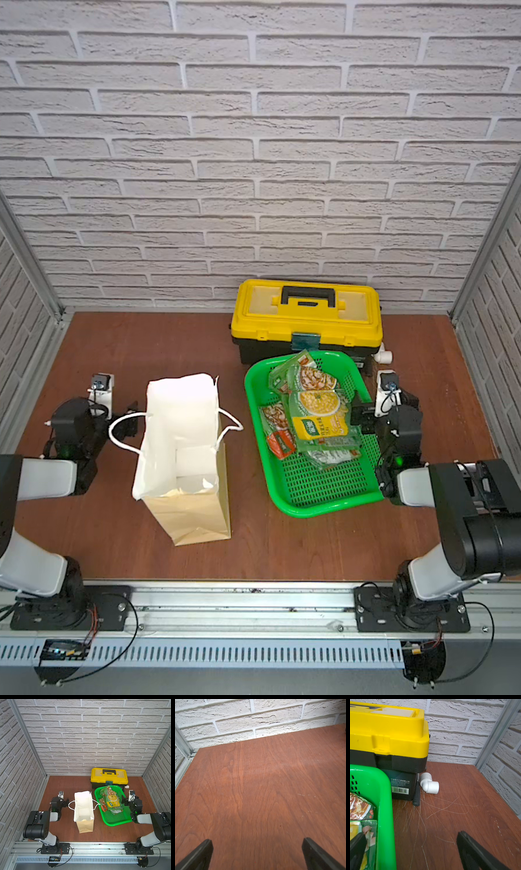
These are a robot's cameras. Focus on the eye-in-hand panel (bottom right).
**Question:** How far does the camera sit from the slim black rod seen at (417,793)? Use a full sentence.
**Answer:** The slim black rod seen at (417,793) appears at a camera distance of 26.1 cm.

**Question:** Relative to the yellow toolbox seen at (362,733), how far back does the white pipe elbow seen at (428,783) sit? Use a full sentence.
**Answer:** Measured from the camera, the white pipe elbow seen at (428,783) sits behind the yellow toolbox seen at (362,733) by 15.8 cm.

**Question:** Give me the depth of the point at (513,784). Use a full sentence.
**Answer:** In camera coordinates, the point at (513,784) has a depth of 39.6 cm.

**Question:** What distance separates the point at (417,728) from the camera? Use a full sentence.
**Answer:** Relative to the camera, the point at (417,728) sits at a depth of 13.4 cm.

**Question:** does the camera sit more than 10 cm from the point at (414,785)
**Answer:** Yes.

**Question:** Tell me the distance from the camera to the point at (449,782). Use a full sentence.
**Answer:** The camera sees the point at (449,782) at a depth of 35.3 cm.

